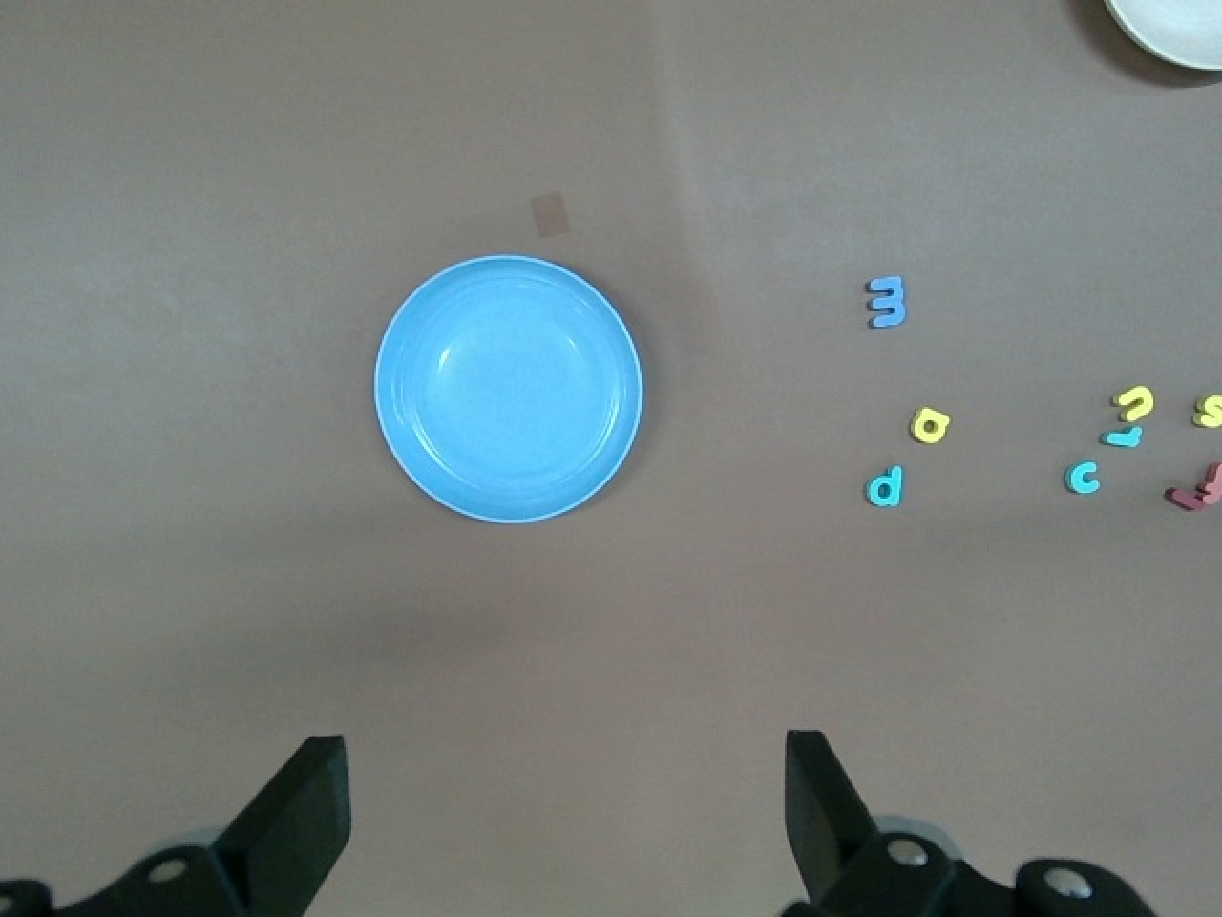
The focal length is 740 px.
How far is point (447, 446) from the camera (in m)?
0.57
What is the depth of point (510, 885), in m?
0.64
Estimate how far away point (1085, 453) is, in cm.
58.3
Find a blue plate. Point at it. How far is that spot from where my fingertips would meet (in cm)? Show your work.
Where the fingertips would meet: at (570, 746), depth: about 16.4 cm
Blue plate: at (506, 377), depth: about 56.6 cm
Ahead = object depth - fingertip depth = 56.6 - 16.4 = 40.2 cm
Right of the fingertips: about -7.4 cm
Down from the fingertips: about -13.1 cm
Straight-line distance = sqrt(ahead^2 + right^2 + down^2) = sqrt(40.2^2 + (-7.4)^2 + (-13.1)^2) = 42.9 cm
